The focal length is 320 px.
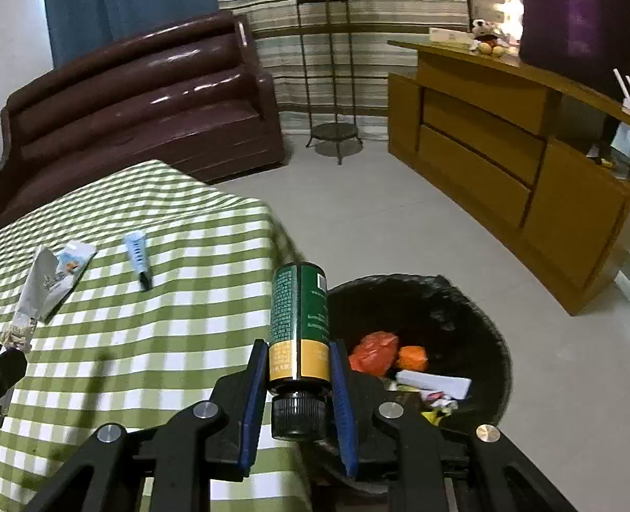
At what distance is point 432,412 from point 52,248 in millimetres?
506

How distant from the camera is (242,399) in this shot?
80 millimetres

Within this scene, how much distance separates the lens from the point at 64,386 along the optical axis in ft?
0.571

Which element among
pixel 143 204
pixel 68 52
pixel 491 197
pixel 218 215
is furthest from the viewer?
pixel 68 52

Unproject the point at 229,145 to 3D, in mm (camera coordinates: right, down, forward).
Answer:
(-441, -579, 1559)

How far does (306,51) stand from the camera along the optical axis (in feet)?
5.471

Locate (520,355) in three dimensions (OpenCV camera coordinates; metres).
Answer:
(0.602, 0.279, 0.754)

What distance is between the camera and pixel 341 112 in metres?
1.846

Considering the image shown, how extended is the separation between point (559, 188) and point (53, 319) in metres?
1.164

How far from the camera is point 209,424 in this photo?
0.067 metres

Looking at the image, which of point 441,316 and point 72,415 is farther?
point 441,316

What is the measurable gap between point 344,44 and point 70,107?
69.76 inches

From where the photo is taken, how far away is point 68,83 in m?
1.391

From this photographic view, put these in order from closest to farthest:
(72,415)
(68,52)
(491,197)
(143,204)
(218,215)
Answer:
(72,415)
(218,215)
(143,204)
(491,197)
(68,52)

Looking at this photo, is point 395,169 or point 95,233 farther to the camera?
point 395,169

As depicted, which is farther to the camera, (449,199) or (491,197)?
(449,199)

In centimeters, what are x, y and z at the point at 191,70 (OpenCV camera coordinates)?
(-77.0, -120.6, 169.2)

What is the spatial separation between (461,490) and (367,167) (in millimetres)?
1712

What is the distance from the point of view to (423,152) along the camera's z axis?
1441 millimetres

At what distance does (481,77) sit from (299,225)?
3.028ft

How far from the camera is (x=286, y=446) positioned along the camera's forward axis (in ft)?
0.491

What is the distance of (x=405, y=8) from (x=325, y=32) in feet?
1.664

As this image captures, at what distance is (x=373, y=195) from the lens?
1.448m
